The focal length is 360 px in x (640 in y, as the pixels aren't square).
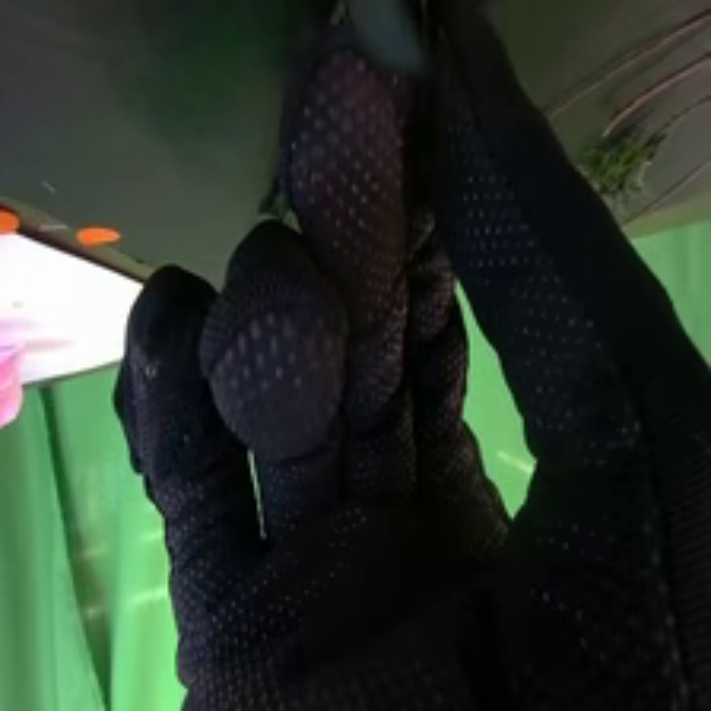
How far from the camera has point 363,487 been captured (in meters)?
0.088

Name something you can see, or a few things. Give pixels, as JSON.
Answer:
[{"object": "white sheet", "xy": [71, 309]}, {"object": "dark mat", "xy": [144, 112]}, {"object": "leafy green sprig", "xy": [620, 160]}, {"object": "green curtain", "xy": [96, 509]}]
